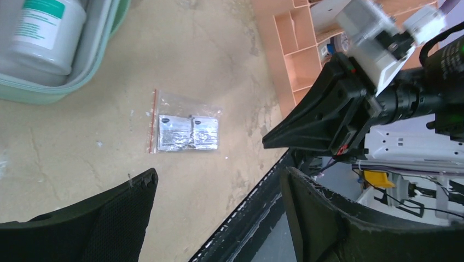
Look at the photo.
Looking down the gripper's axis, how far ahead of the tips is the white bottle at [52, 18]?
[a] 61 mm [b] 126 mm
b
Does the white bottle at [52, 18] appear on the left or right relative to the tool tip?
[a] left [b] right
a
